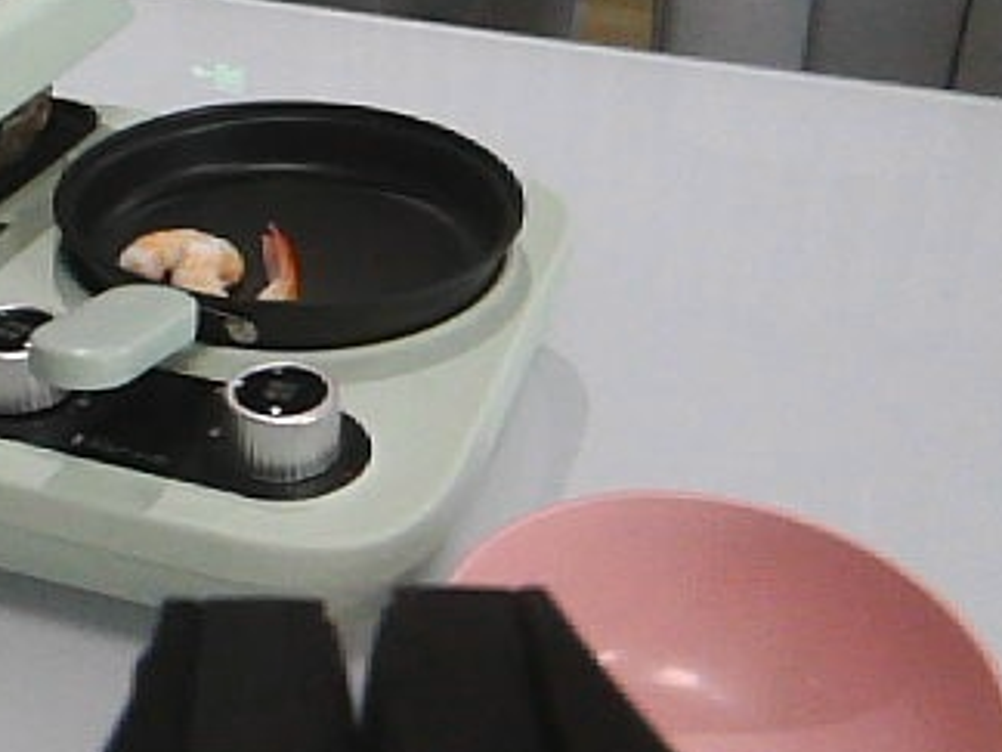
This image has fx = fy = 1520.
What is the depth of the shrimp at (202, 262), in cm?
53.3
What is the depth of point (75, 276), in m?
0.508
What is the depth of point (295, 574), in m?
0.392
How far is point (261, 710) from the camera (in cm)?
9.5
